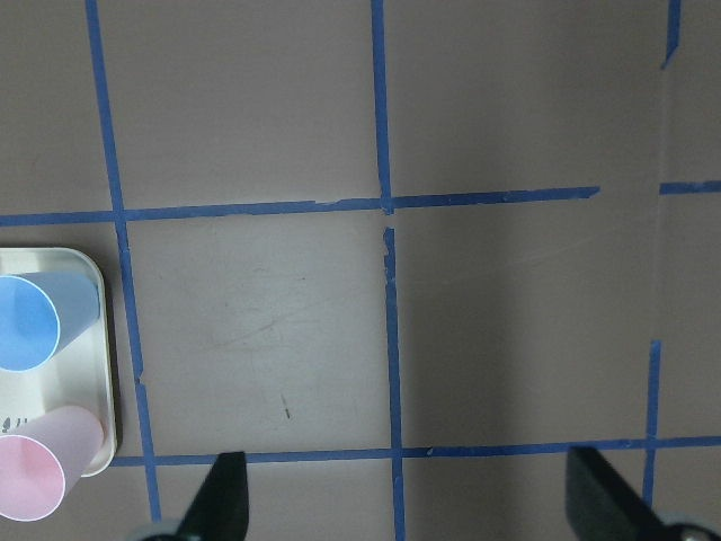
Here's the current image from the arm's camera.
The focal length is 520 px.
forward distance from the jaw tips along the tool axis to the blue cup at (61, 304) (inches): 9.8
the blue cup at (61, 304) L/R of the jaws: left
